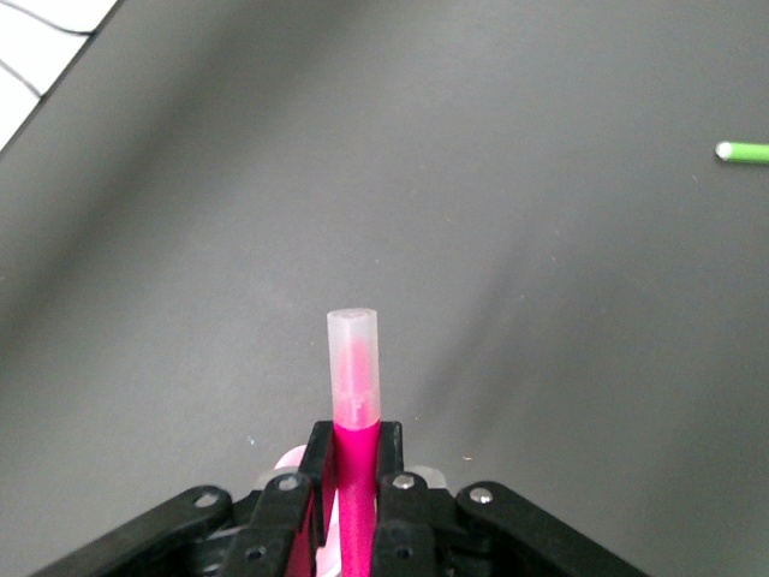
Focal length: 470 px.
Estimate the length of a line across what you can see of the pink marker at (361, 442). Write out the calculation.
Actual size ≈ 1.4 cm
Endpoints: (336, 443), (378, 442)
Apparent size = √((378 - 336)² + (443 - 442)²) = 42 px
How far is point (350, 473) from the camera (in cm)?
15.1
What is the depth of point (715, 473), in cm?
45.7
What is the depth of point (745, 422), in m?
0.462
